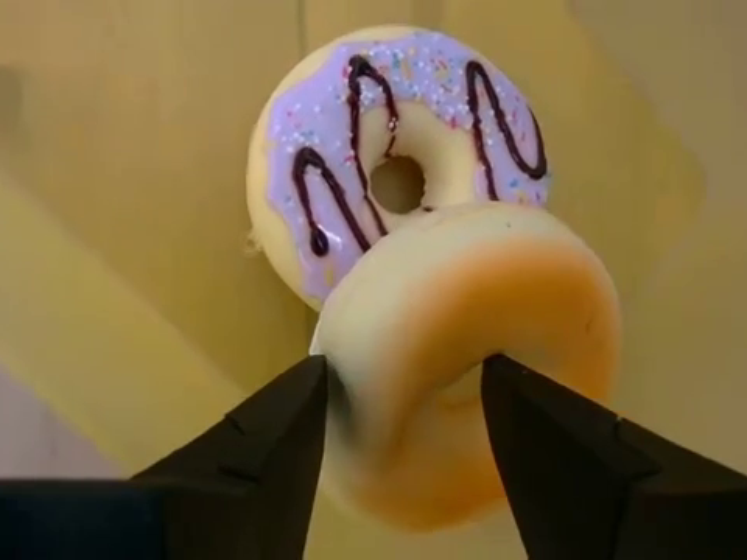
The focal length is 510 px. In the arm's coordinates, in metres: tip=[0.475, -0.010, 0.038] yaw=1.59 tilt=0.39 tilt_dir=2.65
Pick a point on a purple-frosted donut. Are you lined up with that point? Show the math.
Purple-frosted donut: at (397, 140)
Where the gripper would land: (408, 372)
Error right in the image ≈ 0.003 m
Error up in the image ≈ 0.055 m
Image right, in the arm's axes = (cos(yaw), sin(yaw)) = (cos(1.59), sin(1.59)) = (-0.019, 1.000)
Image up, in the arm's axes = (-sin(yaw), cos(yaw)) = (-1.000, -0.019)
Move = error right * image right + error up * image up = 0.003 * (-0.019, 1.000) + 0.055 * (-1.000, -0.019) = (-0.055, 0.002) m
Target = tip + move = (0.475, -0.010) + (-0.055, 0.002) = (0.420, -0.008) m
Distance to move = sqrt((-0.055)^2 + 0.002^2) = 0.055 m
Lined up (within 0.02 m)? 0.055 >= 0.02, so no
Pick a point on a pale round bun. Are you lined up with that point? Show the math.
Pale round bun: at (483, 336)
Where the gripper would land: (408, 372)
Error right in the image ≈ 0.013 m
Error up in the image ≈ 0.008 m
Image right, in the arm's axes = (cos(yaw), sin(yaw)) = (cos(1.59), sin(1.59)) = (-0.019, 1.000)
Image up, in the arm's axes = (-sin(yaw), cos(yaw)) = (-1.000, -0.019)
Move = error right * image right + error up * image up = 0.013 * (-0.019, 1.000) + 0.008 * (-1.000, -0.019) = (-0.008, 0.013) m
Target = tip + move = (0.475, -0.010) + (-0.008, 0.013) = (0.467, 0.003) m
Distance to move = sqrt((-0.008)^2 + 0.013^2) = 0.015 m
Lined up (within 0.02 m)? 0.015 < 0.02, so yes
